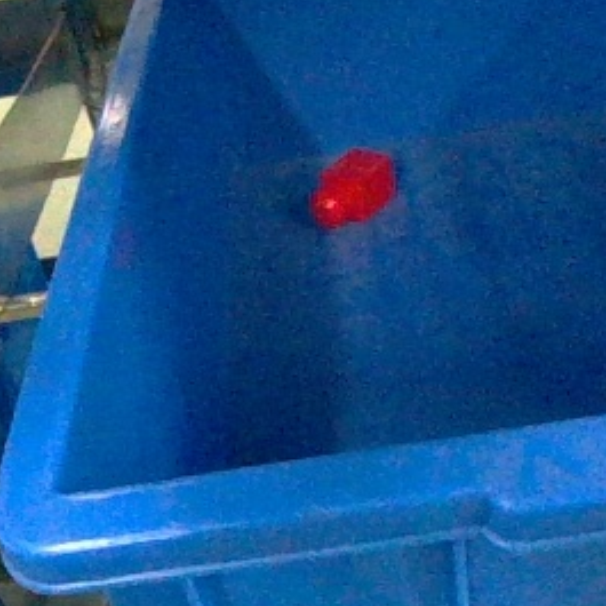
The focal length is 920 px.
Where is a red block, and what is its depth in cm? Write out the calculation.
Pixel: (355, 188)
Opposite edges: (312, 209), (394, 168)
Size in pixels = sqrt((394 - 312)^2 + (209 - 168)^2) = 92 px
Actual size: about 6.4 cm
Depth = focal length * actual size / size in pixels = 920 * 6.4 / 92 = 64.0 cm
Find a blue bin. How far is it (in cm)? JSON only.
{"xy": [426, 488], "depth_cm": 19.9}
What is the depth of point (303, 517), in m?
0.201
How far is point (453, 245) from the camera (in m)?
0.570
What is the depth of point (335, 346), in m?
0.518
